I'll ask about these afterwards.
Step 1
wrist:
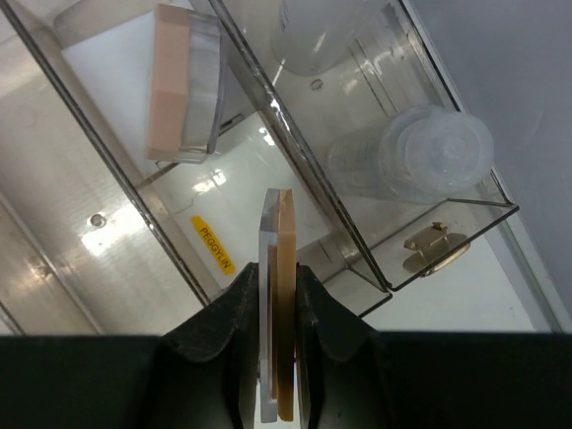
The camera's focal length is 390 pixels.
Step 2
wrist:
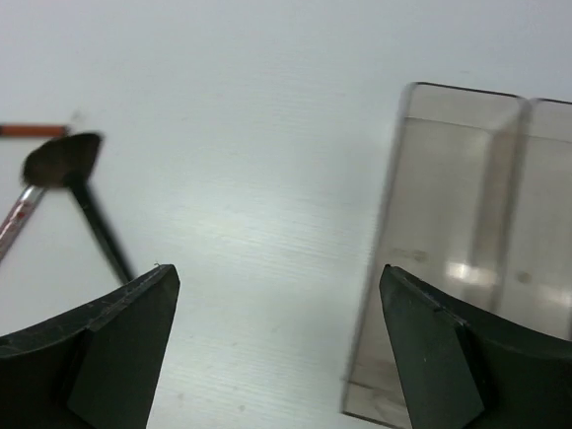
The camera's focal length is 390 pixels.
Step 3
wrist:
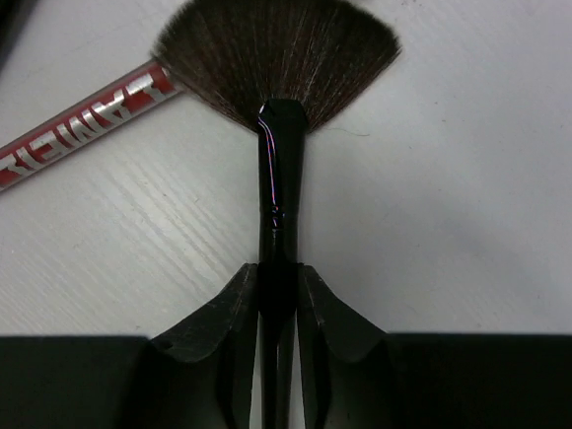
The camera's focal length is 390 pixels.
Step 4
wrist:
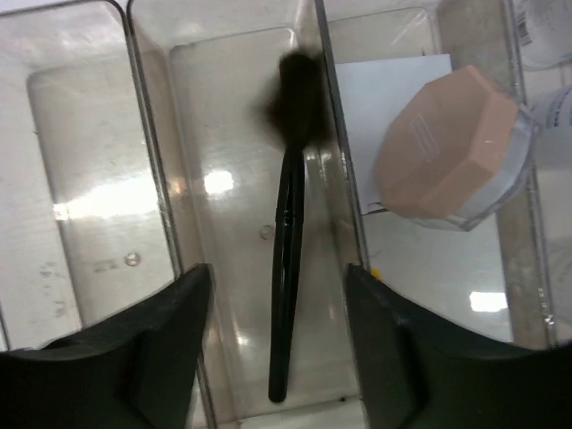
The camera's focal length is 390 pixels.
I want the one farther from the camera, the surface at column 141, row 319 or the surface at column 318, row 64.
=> surface at column 318, row 64
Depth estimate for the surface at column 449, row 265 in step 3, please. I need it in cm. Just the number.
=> 14.7
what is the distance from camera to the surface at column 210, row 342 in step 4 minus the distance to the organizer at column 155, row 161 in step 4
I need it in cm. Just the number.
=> 4.8
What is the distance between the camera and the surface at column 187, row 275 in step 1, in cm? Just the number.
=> 18.2
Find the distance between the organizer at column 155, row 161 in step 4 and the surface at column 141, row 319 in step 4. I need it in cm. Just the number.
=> 8.8
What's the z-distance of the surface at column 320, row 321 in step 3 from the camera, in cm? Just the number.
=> 8.8
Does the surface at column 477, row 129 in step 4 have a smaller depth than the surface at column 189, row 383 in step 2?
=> yes
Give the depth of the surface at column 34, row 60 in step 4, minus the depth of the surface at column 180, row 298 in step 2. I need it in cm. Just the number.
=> -12.8
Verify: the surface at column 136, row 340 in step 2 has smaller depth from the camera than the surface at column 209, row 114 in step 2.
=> yes
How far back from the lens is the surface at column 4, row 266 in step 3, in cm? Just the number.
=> 15.2
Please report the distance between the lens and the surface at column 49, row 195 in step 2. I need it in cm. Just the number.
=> 35.7
